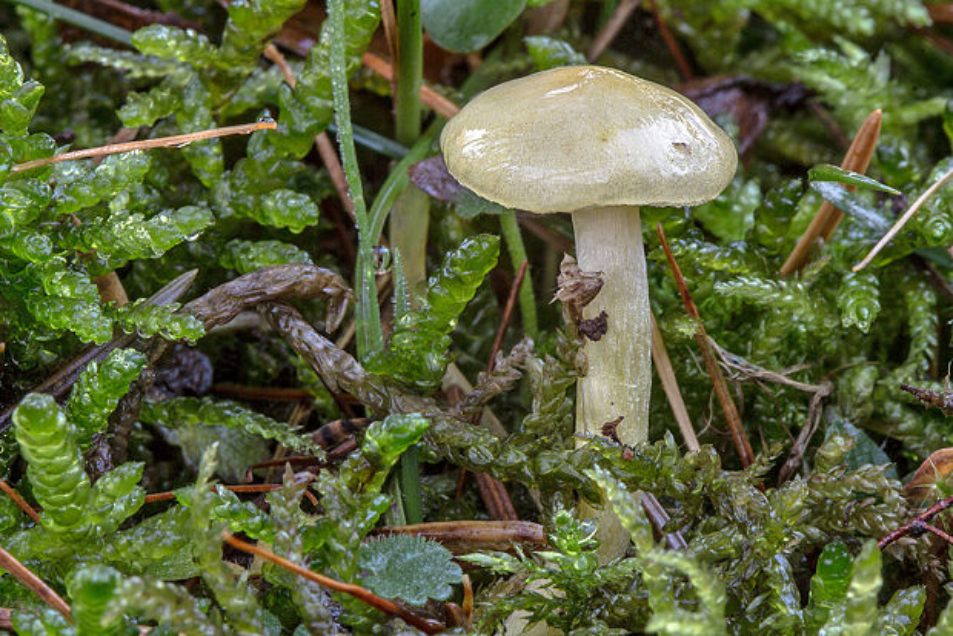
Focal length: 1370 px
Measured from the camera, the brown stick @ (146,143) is 132 mm away.
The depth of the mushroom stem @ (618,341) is 129 mm.
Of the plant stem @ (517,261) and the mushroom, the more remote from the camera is the plant stem.
